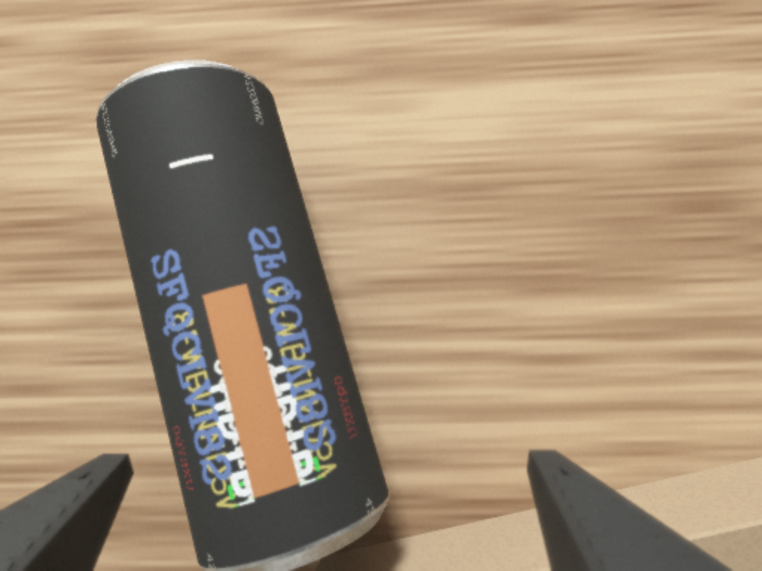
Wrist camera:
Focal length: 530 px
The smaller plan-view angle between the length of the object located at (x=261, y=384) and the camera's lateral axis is 73 degrees.
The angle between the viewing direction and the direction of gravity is 9 degrees.
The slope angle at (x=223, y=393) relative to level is 2 degrees.
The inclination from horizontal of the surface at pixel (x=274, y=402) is 21 degrees.
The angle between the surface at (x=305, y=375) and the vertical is 49 degrees.
